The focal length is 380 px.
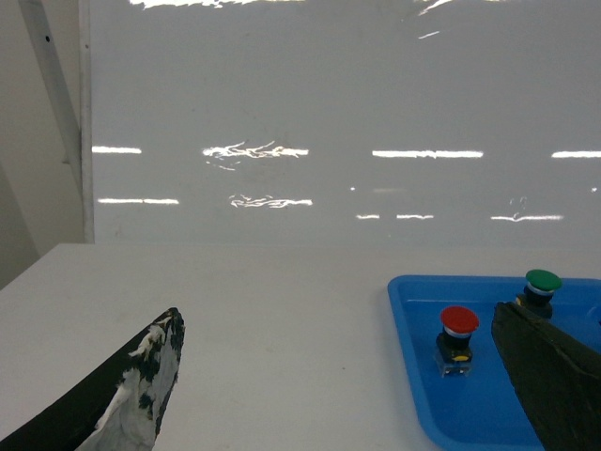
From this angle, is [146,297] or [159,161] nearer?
[146,297]

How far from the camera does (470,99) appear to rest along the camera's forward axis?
0.645 meters

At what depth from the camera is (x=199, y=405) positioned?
40.0 cm

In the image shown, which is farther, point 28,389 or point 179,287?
point 179,287

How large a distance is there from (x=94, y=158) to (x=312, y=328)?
0.518 metres

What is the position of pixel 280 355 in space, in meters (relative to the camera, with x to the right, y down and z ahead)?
(-0.034, 0.148, 0.460)

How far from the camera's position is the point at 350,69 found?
2.113 feet

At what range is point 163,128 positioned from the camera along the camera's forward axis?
2.239ft

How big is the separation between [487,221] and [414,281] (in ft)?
0.811

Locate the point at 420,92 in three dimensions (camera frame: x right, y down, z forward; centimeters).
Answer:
(19.3, -24.4, 64.6)

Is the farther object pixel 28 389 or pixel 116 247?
pixel 116 247

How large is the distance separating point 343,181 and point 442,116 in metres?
0.205

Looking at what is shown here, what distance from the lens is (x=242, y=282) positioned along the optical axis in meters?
0.595

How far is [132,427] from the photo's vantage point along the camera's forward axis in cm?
7.4

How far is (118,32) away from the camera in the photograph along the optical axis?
65.8cm

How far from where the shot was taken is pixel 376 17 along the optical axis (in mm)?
627

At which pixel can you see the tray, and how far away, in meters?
(410, 357), 0.408 meters

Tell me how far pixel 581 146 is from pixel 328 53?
471 millimetres
